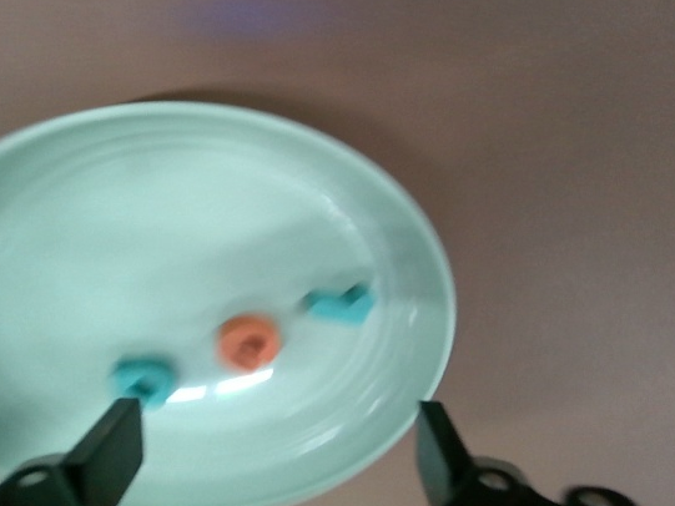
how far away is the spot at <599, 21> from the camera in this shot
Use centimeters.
16.1 centimeters
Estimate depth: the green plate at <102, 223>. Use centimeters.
16.5 centimeters
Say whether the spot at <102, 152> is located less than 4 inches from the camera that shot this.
Nope
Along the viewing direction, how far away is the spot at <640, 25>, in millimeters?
164 millimeters
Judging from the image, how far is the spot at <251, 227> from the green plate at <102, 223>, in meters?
0.052 meters
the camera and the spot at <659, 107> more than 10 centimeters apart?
Yep
